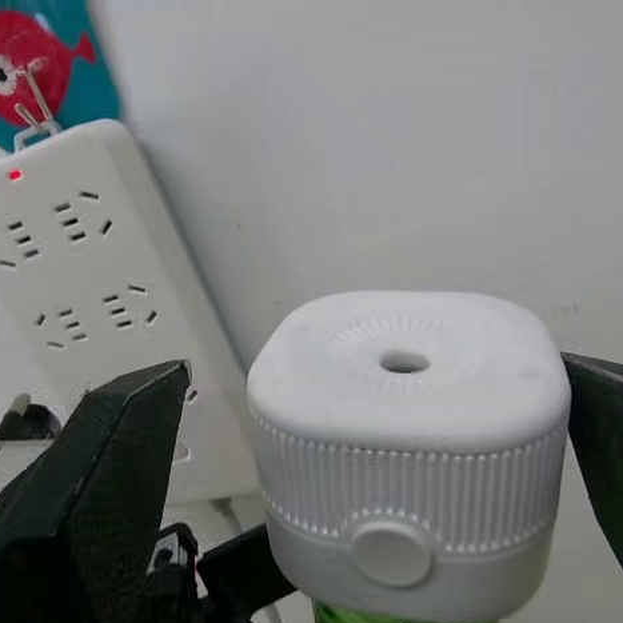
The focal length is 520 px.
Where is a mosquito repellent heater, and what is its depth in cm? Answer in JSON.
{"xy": [410, 410], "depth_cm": 7.3}
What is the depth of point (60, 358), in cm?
21.7
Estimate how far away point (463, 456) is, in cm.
7.1
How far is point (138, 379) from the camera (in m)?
0.089
